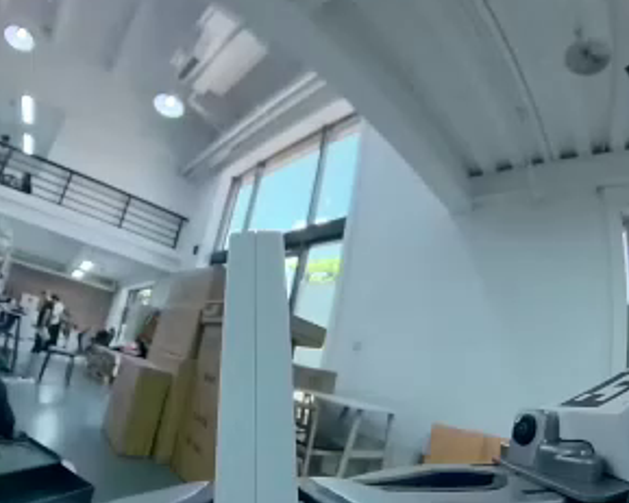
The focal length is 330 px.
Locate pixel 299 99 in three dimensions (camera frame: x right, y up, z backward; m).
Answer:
(-0.176, 2.306, -4.926)

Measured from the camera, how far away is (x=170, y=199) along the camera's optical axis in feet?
21.212

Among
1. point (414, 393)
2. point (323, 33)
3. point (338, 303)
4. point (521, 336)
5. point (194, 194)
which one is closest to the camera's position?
point (323, 33)

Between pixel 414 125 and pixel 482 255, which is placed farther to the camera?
pixel 482 255

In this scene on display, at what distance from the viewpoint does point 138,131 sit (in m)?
6.181

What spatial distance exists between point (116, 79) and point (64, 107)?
4.010ft

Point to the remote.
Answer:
[255,414]

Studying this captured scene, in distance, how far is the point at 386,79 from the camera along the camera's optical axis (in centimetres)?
186.6

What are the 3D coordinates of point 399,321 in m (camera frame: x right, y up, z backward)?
(0.718, -0.564, -2.724)

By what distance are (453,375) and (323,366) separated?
124.6 centimetres

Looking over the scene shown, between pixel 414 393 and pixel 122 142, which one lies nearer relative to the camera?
pixel 414 393

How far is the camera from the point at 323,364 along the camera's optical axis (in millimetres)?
3050

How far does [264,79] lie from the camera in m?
5.210

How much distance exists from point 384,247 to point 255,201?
319.5 centimetres

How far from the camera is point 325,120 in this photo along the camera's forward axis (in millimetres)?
5050

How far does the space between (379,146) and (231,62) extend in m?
2.827

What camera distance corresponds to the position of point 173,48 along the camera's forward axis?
16.596 feet

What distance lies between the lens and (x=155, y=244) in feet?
19.454
